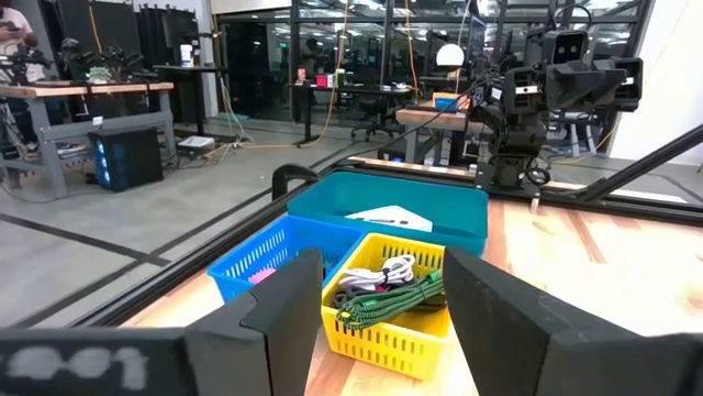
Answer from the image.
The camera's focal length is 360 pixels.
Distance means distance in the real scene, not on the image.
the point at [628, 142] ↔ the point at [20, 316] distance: 5.5 m
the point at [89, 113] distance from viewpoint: 3.1 m
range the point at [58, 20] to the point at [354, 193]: 4.3 m
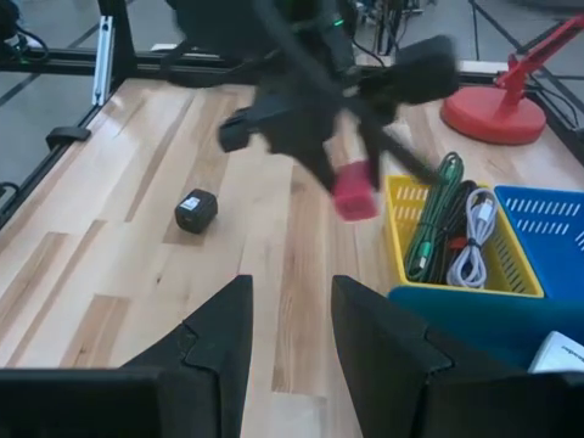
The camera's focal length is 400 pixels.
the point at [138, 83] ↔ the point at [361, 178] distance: 0.5 m
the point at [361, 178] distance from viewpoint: 0.3 m
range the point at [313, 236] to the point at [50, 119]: 2.3 m
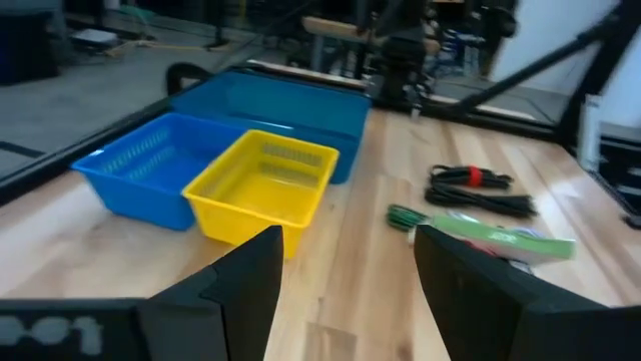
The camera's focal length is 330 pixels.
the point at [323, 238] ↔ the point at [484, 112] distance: 0.6 m
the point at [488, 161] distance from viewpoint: 0.6 m
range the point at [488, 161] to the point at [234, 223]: 0.5 m
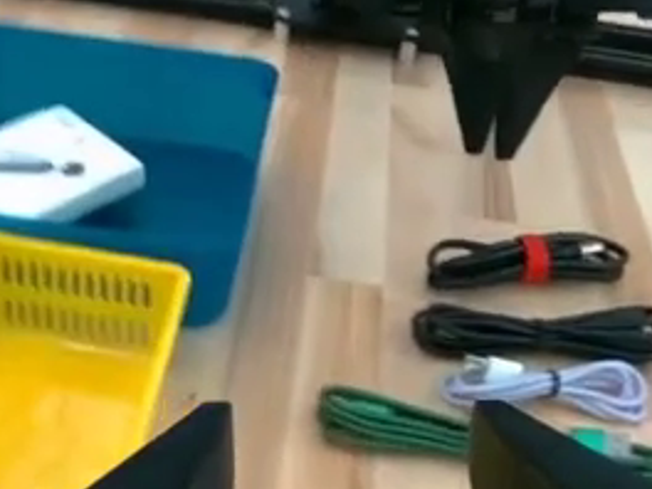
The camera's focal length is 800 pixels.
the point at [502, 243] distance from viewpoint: 0.5 m
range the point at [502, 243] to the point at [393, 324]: 0.1 m
